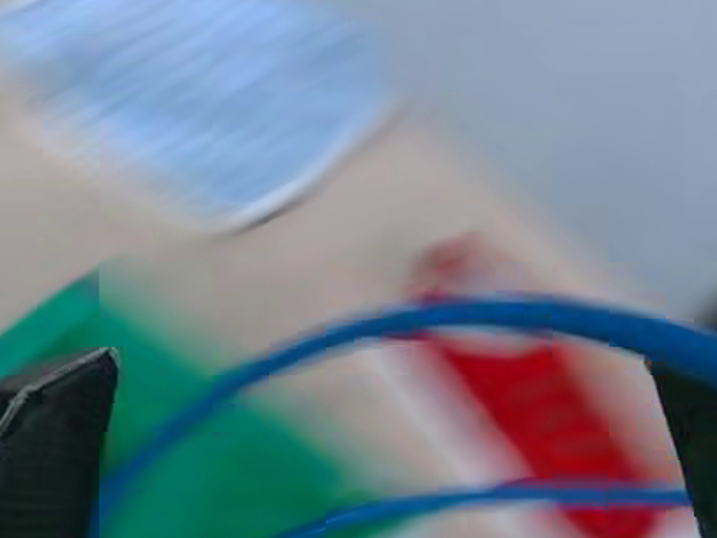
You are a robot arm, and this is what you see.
Is the spot at (388, 122) further away from the camera than the spot at (402, 379)?
Yep.
Between the spot at (199, 215) and the spot at (330, 133), which is further from where the shot was taken? Tell me briefly.
The spot at (330, 133) is the farther one.
What's the additional depth of the spot at (227, 133) compared with the spot at (80, 533)? Tell me briefly.
Approximately 30.4 cm.
How far away does the spot at (61, 492) sit from the point where this was shot? Tell me briefly.
7.5 cm.
Measure how far the spot at (199, 215) and the spot at (388, 122) are from each other. Tell me briefly.
Straight line: 16.9 cm.
